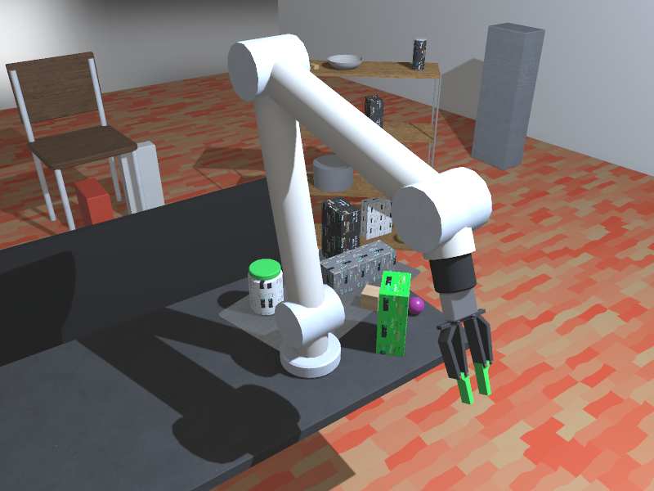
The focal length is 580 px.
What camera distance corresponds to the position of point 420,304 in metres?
1.429

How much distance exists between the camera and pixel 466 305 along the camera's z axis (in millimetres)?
890

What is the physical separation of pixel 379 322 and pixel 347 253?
323mm

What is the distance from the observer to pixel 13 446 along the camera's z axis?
1.105 m

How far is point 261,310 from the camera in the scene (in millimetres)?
1433

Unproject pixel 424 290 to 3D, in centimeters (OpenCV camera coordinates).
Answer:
(44.5, 20.3, 265.9)

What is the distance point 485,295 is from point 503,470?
37.27 inches

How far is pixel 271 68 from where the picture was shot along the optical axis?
1.014 metres

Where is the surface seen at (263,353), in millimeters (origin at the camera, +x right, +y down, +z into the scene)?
(-144, 245, 1330)

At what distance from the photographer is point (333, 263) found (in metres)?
1.519

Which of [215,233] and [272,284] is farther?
[215,233]

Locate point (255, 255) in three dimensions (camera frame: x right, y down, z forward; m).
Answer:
(-0.244, 0.035, 1.992)

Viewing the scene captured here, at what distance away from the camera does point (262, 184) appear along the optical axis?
188.2 cm

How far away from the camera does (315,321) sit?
3.938 feet

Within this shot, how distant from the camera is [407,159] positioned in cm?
89.1

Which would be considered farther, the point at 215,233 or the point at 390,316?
the point at 215,233

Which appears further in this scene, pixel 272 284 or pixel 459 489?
pixel 459 489

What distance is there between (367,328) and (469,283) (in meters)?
0.567

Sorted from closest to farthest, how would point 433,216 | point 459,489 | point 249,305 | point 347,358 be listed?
point 433,216
point 347,358
point 249,305
point 459,489

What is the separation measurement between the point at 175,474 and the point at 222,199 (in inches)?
37.37

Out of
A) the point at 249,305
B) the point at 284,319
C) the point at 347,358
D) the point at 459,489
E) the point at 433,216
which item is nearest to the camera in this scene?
the point at 433,216

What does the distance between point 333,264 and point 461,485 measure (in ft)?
2.721

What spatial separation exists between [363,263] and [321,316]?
342mm
